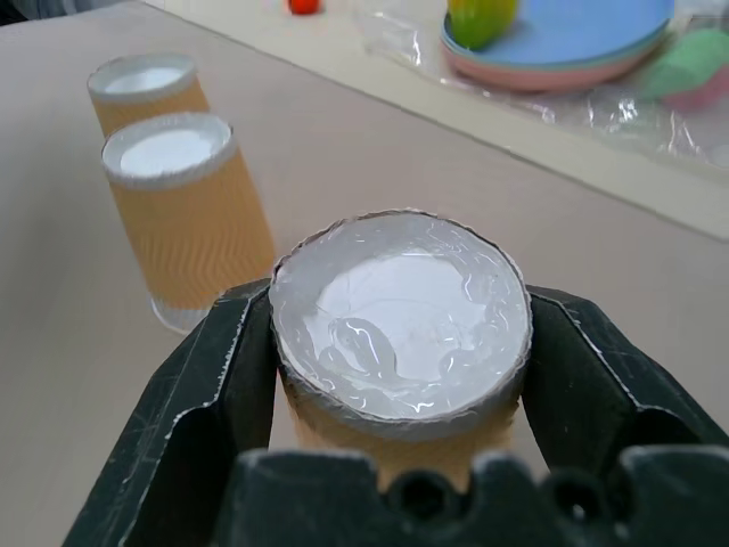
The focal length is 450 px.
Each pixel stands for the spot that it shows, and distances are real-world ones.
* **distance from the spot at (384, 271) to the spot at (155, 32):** 26.0 inches
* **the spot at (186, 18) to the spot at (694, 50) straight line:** 23.5 inches
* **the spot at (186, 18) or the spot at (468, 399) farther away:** the spot at (186, 18)
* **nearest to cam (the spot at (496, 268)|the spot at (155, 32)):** the spot at (496, 268)
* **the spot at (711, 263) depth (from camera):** 9.7 inches
